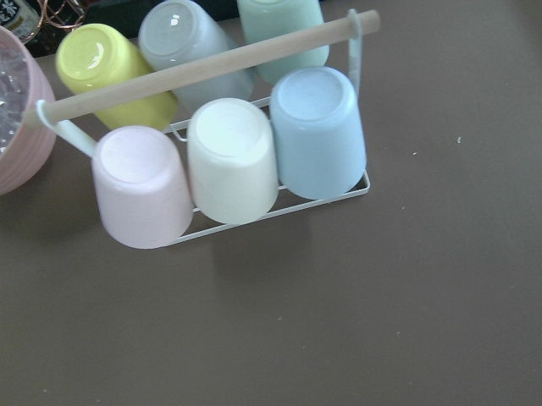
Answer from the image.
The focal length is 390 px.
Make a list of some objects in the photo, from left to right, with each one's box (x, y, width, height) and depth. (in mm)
pink pot: [0, 26, 56, 169], 386 mm
white wire cup holder: [23, 9, 357, 237], 269 mm
yellow cup: [56, 24, 122, 106], 297 mm
white cup: [91, 126, 102, 123], 267 mm
white cup: [138, 0, 117, 112], 294 mm
white cup: [187, 98, 91, 126], 267 mm
blue cup: [270, 67, 97, 133], 270 mm

